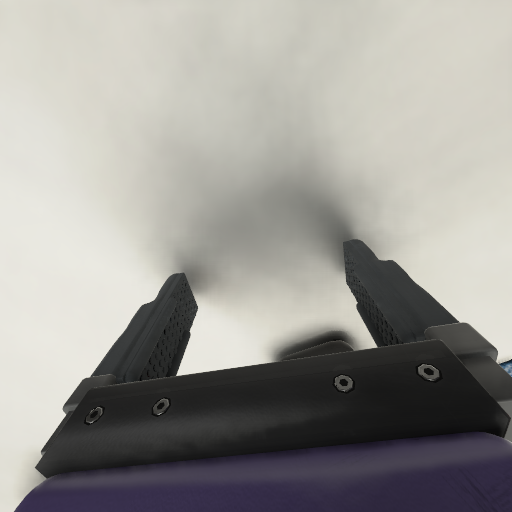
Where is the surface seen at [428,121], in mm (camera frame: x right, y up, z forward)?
(83, 65, 120)

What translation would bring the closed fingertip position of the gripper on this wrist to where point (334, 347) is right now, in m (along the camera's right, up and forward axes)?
(0.048, -0.049, 0.017)

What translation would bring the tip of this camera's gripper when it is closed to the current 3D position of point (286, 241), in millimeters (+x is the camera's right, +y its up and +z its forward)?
(13, 22, 0)

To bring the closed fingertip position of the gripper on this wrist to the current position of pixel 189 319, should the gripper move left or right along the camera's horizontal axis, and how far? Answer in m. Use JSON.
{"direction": "left", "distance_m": 0.044}

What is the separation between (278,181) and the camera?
5.41 inches

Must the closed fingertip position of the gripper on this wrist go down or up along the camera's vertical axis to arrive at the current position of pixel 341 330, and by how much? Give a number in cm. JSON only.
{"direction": "down", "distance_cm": 4.1}

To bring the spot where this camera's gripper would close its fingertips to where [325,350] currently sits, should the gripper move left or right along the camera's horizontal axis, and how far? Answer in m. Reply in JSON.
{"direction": "right", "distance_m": 0.042}

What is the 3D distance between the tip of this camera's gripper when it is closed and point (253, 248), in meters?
0.019

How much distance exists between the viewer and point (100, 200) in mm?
150

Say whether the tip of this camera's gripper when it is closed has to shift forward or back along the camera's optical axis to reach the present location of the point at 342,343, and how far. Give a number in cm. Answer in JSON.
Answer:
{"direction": "forward", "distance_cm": 2.0}

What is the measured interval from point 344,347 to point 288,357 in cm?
4.1

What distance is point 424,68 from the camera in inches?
4.37

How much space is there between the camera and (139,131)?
131mm

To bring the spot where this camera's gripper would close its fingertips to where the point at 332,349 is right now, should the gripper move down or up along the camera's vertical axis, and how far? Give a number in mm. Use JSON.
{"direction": "down", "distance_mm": 50}

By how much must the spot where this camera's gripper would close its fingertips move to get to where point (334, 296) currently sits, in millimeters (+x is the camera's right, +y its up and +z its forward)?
(47, -14, 16)

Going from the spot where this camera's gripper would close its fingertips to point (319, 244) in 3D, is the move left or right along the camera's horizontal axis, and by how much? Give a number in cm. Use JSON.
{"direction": "right", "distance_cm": 3.3}

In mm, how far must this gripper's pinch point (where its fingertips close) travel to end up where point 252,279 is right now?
17

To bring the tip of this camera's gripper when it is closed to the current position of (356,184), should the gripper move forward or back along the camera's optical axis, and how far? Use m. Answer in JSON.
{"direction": "back", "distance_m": 0.018}
